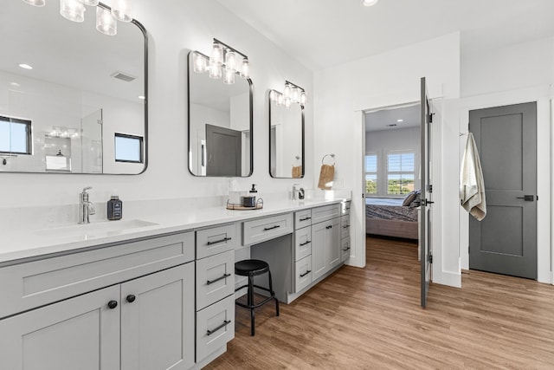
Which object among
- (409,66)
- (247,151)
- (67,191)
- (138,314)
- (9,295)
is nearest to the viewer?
(9,295)

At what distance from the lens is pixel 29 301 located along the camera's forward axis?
3.13 feet

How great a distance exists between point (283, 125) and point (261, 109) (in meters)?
0.41

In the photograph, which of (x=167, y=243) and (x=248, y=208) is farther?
(x=248, y=208)

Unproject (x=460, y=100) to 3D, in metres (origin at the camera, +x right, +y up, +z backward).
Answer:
(2.41, 1.10, -3.49)

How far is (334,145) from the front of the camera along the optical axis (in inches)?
147

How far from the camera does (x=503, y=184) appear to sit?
3.25m

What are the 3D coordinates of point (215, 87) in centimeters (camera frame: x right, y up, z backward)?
(-55, 87, -238)

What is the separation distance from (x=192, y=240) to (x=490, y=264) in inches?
146

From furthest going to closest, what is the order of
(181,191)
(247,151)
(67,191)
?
(247,151) > (181,191) > (67,191)

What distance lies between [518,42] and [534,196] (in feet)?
6.01

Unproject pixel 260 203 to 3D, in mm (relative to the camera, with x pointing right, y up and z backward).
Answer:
(-156, -177, -2584)

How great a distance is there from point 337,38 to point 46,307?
3.35 metres

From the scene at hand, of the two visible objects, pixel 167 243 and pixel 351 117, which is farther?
pixel 351 117

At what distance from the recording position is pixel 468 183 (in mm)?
3164

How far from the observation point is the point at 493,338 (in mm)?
1943

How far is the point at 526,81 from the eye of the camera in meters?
3.13

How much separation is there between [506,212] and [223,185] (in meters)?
3.41

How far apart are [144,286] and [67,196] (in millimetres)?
739

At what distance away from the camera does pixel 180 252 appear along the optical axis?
1.43 metres

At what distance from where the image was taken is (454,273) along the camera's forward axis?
117 inches

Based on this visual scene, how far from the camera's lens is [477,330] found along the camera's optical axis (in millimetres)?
2045

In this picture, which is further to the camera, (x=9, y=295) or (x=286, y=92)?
(x=286, y=92)
